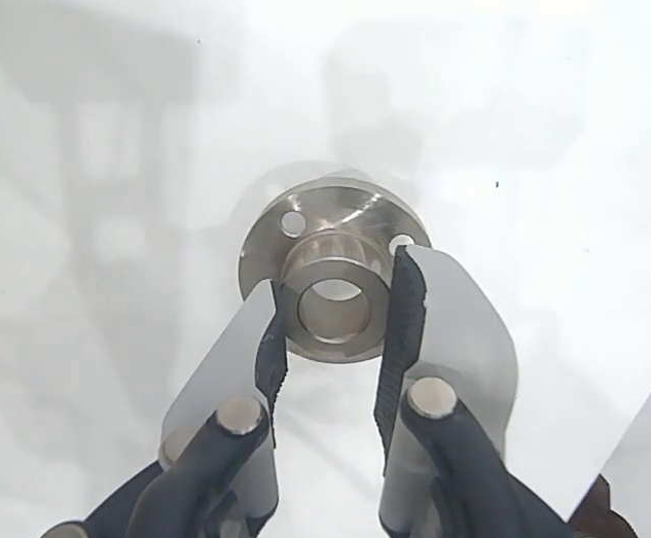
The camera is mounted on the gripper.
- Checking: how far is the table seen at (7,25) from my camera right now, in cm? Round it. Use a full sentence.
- In camera coordinates, the table seen at (7,25) has a depth of 15 cm.
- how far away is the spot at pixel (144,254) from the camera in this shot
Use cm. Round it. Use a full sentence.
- From the lens, the spot at pixel (144,254) is about 17 cm away.
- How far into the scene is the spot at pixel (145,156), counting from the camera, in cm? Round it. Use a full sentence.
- The spot at pixel (145,156) appears at a camera distance of 16 cm.
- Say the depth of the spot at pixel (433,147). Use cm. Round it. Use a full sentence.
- The distance between the lens and the spot at pixel (433,147) is 15 cm.
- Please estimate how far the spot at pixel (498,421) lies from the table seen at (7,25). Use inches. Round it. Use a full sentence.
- As the crow flies, the spot at pixel (498,421) to the table seen at (7,25) is 7 in.
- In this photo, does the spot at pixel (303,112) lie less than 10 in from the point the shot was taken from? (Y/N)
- Y
